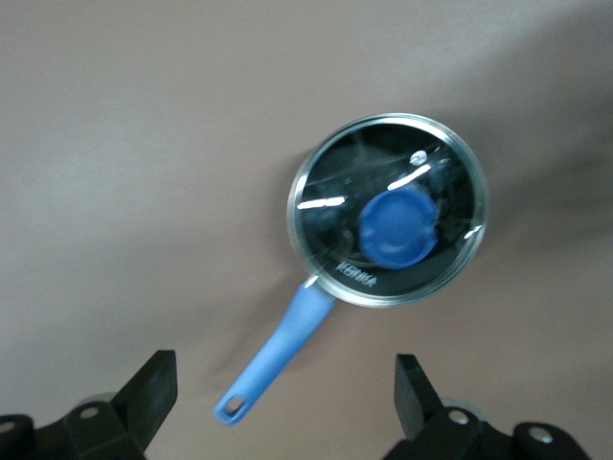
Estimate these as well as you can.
Prompt: what is distance of point (99, 103) to the camera
Round it. Tell me briefly.
Response: In camera coordinates, point (99, 103) has a depth of 39 centimetres.

Prompt: what depth is point (576, 388) at
Round it. Tell me briefly.
Response: Measured from the camera, point (576, 388) is 46 centimetres away.

Prompt: What's the straight distance from point (99, 103) over to point (18, 317)? Round it. Tell me briefly.
Response: In the real scene, point (99, 103) and point (18, 317) are separated by 28 centimetres, point to point.

